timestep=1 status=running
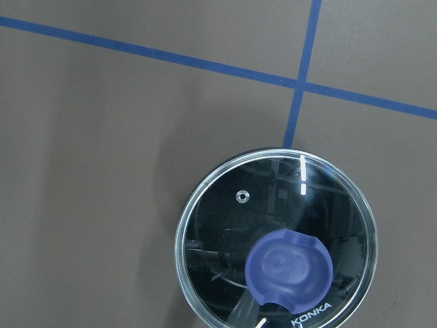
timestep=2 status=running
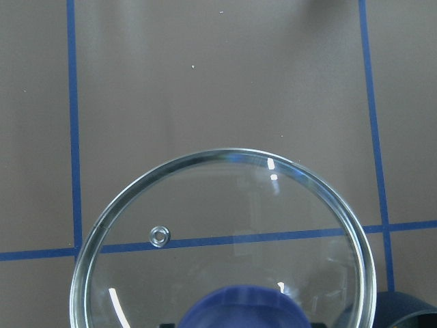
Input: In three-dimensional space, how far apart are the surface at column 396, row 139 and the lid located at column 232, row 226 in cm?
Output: ~25.8 centimeters
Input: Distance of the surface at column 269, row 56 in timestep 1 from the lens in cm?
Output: ~34.9 centimeters
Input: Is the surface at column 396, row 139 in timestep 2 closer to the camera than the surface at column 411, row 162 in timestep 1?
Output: No
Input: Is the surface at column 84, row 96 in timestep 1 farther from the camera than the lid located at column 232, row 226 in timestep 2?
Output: No
